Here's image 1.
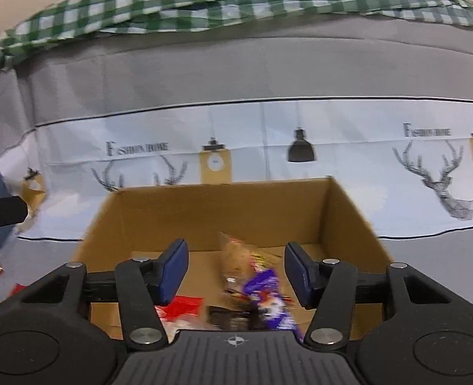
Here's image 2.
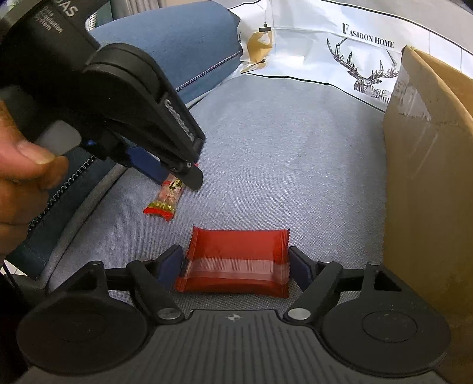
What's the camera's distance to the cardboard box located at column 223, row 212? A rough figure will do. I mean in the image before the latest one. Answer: 39 cm.
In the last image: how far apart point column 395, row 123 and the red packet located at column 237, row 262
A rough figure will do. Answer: 24 cm.
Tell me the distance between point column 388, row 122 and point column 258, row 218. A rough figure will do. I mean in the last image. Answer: 22 cm.
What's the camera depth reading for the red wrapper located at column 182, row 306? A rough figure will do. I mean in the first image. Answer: 32 cm.
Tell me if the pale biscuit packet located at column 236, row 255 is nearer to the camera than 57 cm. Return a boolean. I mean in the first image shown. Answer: True
